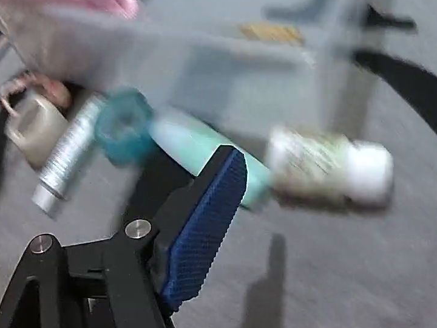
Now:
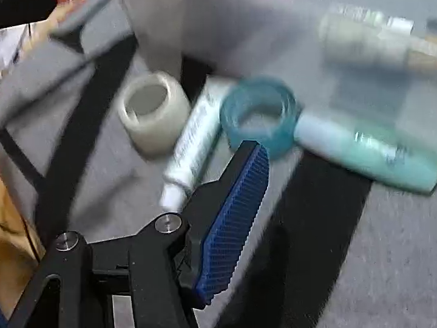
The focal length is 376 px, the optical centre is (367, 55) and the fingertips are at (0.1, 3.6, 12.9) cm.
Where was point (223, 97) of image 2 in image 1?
[97, 113]
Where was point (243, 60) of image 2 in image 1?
[105, 78]
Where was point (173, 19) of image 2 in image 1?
[48, 52]
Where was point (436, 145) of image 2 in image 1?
[260, 128]
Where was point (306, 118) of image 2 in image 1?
[156, 122]
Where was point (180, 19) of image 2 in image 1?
[53, 51]
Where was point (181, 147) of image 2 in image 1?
[52, 156]
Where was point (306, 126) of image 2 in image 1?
[156, 129]
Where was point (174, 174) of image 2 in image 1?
[46, 179]
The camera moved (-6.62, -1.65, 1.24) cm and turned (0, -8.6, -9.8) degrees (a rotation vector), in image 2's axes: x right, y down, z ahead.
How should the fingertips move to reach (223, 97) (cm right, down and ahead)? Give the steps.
In image 1: (97, 113)
Lens distortion: too large to triangulate
Depth by eye ≈ 18.5 cm
Right of the camera ≈ -7.5 cm
Down from the camera ≈ 2.2 cm
Offset = (right, down, depth) - fingertips = (-7.5, 2.2, 18.5) - (0.1, 3.6, 12.9) = (-7.6, -1.4, 5.6) cm
If I closed now, would that point be between the fingertips? no
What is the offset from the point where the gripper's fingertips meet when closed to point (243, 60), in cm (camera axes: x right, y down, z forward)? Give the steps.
In image 1: (105, 78)
Lens distortion: too large to triangulate
Depth by eye ≈ 19.1 cm
Right of the camera ≈ -6.6 cm
Down from the camera ≈ 0.3 cm
Offset = (right, down, depth) - fingertips = (-6.6, 0.3, 19.1) - (0.1, 3.6, 12.9) = (-6.7, -3.3, 6.2) cm
If I closed now, would that point be between the fingertips? no
